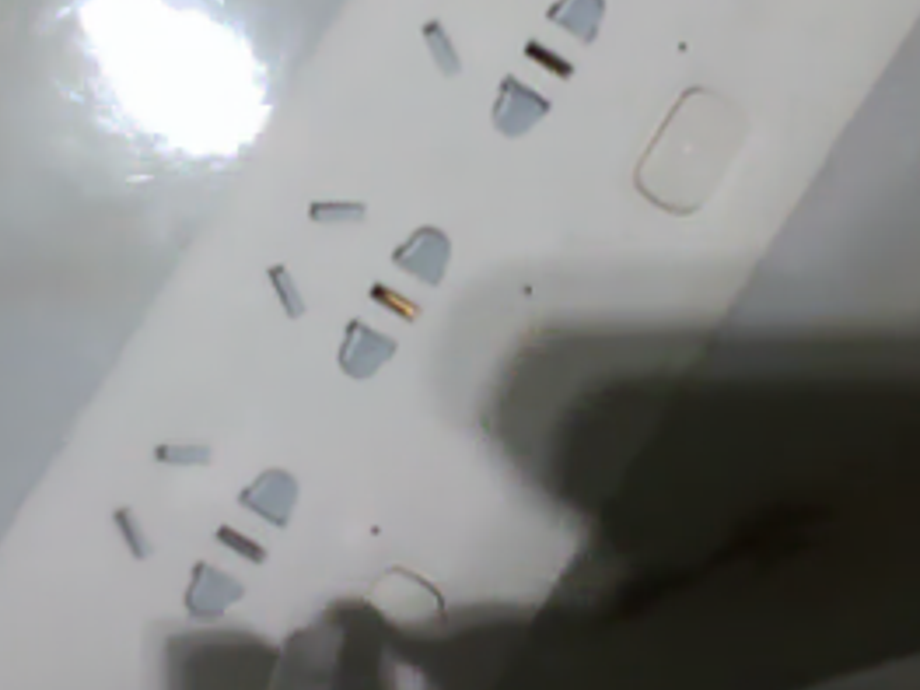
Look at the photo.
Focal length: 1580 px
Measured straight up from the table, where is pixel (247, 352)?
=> 0.029 m
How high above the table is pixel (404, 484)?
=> 0.028 m
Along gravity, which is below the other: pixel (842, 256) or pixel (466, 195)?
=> pixel (842, 256)
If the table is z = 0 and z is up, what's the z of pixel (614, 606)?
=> 0.000 m
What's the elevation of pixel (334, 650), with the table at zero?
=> 0.029 m
